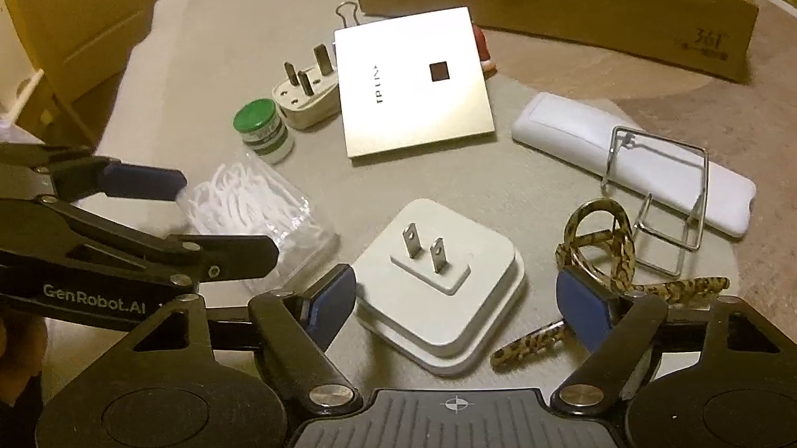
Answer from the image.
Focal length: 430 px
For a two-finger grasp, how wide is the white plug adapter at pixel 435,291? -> About 6 cm.
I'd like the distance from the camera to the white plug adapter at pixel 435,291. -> About 16 cm.
